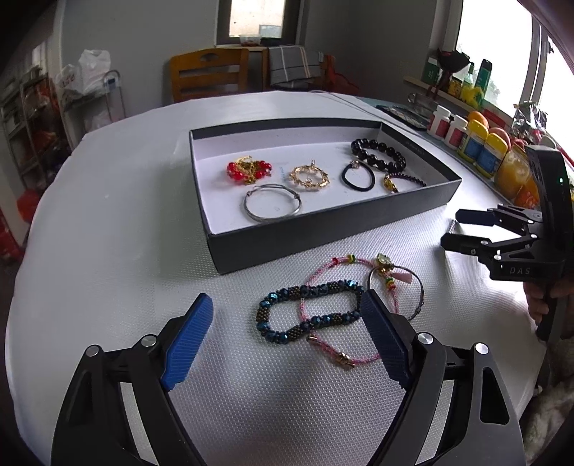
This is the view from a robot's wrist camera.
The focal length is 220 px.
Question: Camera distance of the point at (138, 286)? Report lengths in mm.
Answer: It's 130 mm away.

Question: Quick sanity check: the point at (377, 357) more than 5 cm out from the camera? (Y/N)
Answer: Y

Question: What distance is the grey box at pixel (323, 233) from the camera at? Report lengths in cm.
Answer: About 15.7 cm from the camera.

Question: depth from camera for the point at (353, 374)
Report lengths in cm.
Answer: I'd say 10.6 cm.

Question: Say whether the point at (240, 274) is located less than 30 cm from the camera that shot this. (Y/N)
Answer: Y

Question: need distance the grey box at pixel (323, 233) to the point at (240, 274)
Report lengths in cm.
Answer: approx 6.5 cm

